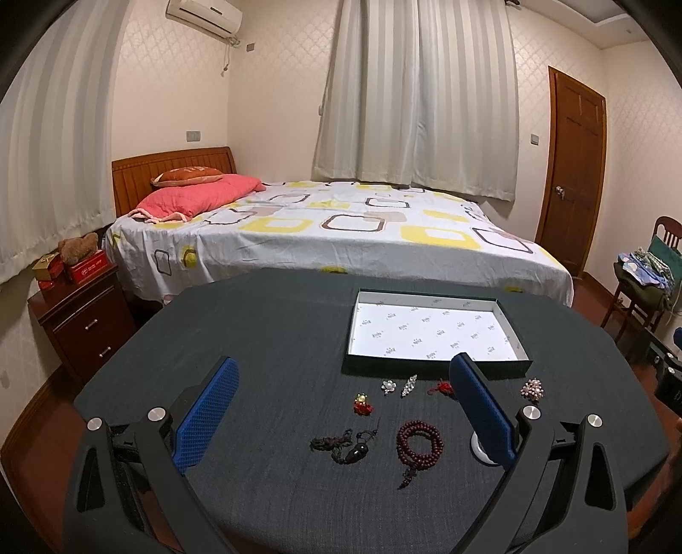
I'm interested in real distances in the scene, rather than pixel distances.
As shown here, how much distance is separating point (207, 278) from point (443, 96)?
2.00 m

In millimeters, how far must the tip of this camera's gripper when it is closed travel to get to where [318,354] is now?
317

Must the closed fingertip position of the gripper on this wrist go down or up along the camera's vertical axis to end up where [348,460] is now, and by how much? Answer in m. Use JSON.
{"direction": "down", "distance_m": 0.175}

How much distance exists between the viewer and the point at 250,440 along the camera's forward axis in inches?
10.93

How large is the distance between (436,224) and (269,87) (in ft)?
6.42

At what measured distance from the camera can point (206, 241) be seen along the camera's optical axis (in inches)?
32.94

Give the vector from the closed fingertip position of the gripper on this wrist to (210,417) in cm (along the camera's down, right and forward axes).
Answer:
(1.5, -5.0, -5.0)

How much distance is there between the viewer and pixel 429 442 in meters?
0.28

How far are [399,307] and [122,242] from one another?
4.003 feet

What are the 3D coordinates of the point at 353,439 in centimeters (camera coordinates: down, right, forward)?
(19.6, 1.2, 29.1)

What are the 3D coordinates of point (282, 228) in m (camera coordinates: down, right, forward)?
(-0.195, -0.211, 0.865)

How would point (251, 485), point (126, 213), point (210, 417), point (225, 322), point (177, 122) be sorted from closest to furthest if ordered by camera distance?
1. point (210, 417)
2. point (251, 485)
3. point (225, 322)
4. point (126, 213)
5. point (177, 122)

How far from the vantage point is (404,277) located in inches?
29.46

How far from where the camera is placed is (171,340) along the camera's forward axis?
1.414 ft

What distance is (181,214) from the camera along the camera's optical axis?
1.01 m

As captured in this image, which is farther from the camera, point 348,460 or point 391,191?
point 391,191

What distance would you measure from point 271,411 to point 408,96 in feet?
6.86

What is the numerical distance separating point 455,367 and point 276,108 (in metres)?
2.39

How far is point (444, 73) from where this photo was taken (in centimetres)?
140.6

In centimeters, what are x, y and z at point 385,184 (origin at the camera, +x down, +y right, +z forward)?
(-80.4, 32.9, 196.3)

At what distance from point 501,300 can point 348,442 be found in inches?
22.09

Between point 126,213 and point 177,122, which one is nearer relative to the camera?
point 126,213

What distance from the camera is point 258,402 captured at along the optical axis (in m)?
0.34

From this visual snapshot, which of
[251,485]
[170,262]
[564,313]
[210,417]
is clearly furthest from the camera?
[170,262]

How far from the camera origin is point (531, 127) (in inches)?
58.22

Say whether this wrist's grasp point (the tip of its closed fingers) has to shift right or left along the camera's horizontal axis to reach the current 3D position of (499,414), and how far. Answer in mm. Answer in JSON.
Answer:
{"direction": "right", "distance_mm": 52}

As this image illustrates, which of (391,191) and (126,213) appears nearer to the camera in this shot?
(126,213)
